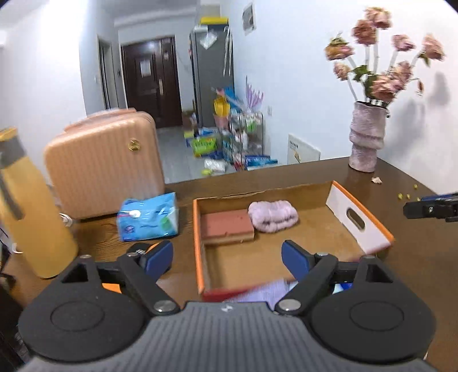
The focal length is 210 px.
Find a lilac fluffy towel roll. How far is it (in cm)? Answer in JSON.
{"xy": [272, 215], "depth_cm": 42.3}
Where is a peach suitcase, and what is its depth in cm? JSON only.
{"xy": [104, 163], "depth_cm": 43.5}
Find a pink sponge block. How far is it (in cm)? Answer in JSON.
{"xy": [226, 224], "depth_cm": 41.4}
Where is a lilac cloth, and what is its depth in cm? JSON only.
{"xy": [258, 290], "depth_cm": 24.1}
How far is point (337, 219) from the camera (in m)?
0.451
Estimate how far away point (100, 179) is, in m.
0.448
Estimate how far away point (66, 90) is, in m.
1.811
